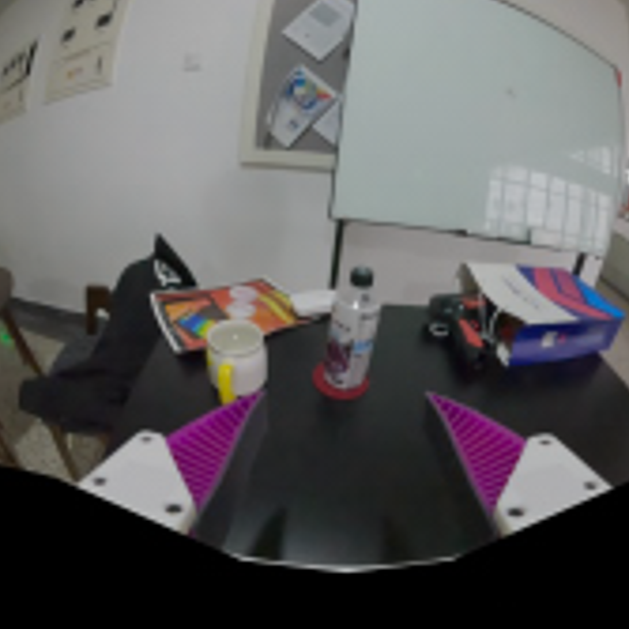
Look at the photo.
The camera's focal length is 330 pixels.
What's the distance to the spot at x=555, y=472 from the camera position? Tell me briefly.
73 millimetres from the camera.
the depth at the spot at x=374, y=133? Tell me briefly.
Roughly 827 millimetres from the viewpoint.
Based on this photo, what's the distance between the spot at x=367, y=386 and the spot at x=514, y=92? Tell me briefly.
About 1017 millimetres apart.
Give the depth of the spot at x=367, y=386 relative to the camera. Tell me briefly.
514 millimetres from the camera.
